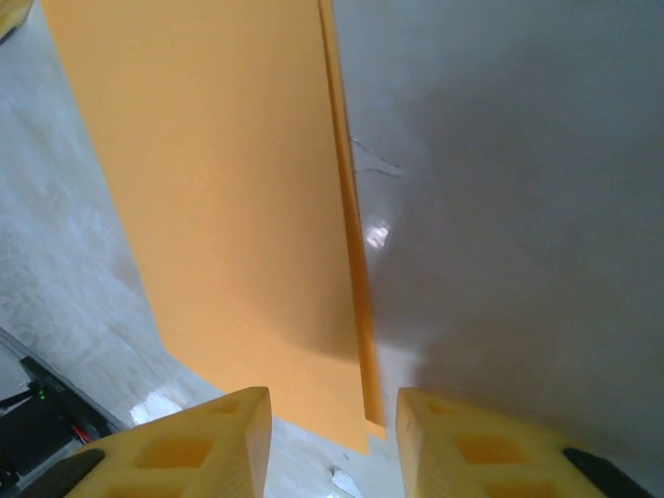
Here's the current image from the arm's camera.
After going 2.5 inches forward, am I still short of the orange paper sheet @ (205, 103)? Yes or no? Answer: No
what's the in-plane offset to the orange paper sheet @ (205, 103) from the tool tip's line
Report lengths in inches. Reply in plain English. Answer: For a straight-on approach to the orange paper sheet @ (205, 103), shift the end effector 1.1 inches left and 2.5 inches up.
